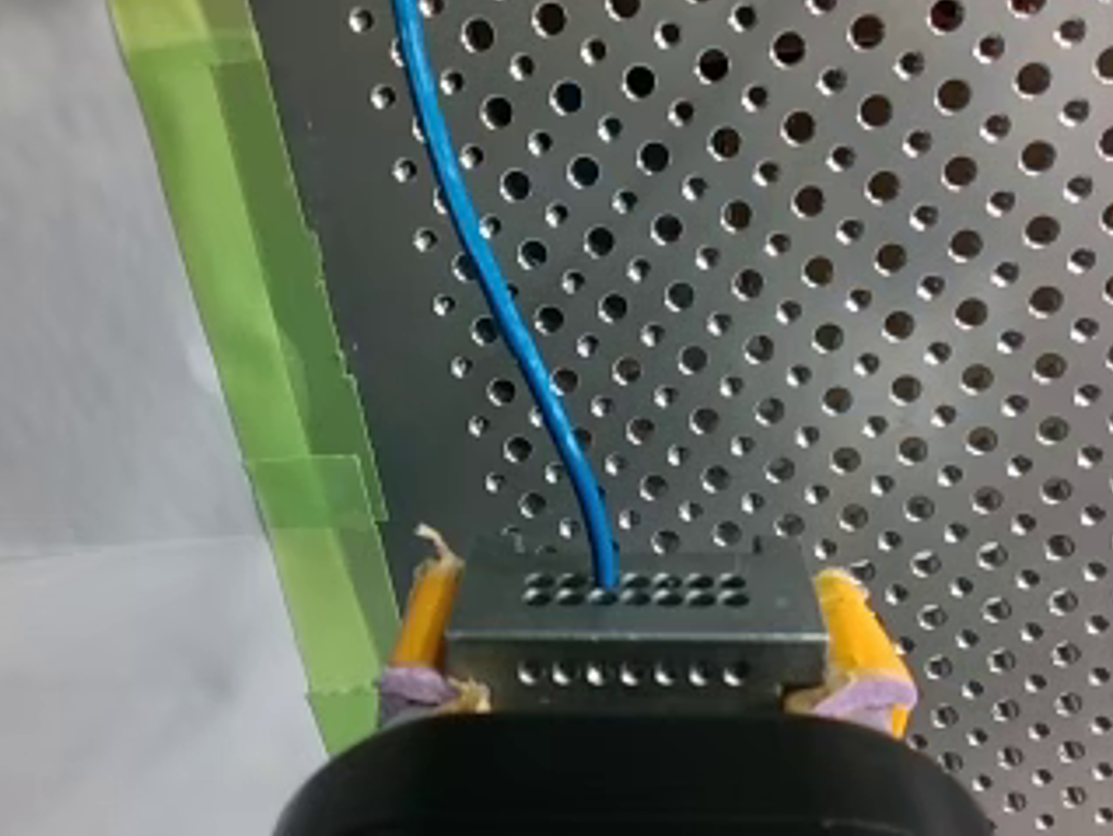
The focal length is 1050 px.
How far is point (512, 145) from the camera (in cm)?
29.1
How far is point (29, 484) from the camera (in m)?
0.350
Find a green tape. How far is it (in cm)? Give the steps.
Location: (250, 253)
Endpoints: (223, 374), (337, 341)
Apparent size = √((337 − 223)² + (374 − 341)²) = 119 px
Physical size ≈ 3.8 cm
Depth = focal length × physical size ÷ apparent size = 1050 × 3.8 ÷ 119 = 33.5 cm
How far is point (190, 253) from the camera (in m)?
0.309
